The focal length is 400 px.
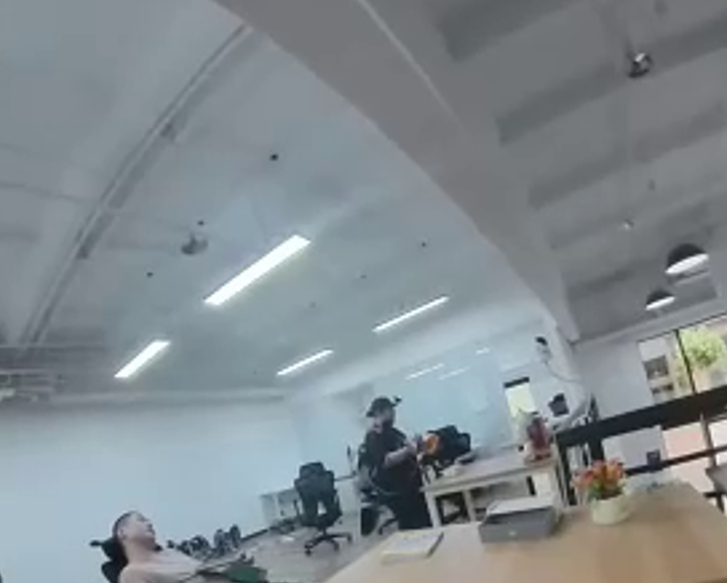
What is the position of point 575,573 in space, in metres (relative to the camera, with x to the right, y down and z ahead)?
(0.519, 0.613, 0.734)

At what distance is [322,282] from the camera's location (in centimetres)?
606.6

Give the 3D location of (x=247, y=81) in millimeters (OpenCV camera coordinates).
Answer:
(-766, -1498, 2762)

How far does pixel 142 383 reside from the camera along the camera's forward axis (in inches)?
218.62

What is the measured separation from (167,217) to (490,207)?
294.6 centimetres

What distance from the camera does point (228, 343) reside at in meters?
6.86

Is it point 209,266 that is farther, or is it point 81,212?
point 209,266

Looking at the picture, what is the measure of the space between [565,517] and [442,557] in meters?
0.47

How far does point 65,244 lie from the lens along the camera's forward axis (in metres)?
3.14

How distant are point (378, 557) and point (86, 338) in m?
5.48

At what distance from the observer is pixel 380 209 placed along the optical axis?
15.802 feet

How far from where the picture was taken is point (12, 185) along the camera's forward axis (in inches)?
92.73

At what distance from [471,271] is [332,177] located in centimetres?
355.8

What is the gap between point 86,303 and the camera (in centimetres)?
431.0

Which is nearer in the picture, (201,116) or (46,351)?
(201,116)

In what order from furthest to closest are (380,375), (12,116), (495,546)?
(380,375), (12,116), (495,546)

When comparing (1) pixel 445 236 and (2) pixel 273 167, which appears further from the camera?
(1) pixel 445 236

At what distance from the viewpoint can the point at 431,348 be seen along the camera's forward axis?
6700 millimetres

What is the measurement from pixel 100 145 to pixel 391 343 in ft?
17.61

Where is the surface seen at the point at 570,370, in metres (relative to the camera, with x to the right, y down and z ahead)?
(3.230, 1.083, 5.924)

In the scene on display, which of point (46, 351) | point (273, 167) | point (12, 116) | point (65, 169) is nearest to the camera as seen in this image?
point (12, 116)

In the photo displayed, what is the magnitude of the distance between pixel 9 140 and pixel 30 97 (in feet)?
1.23

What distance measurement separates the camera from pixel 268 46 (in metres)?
2.58
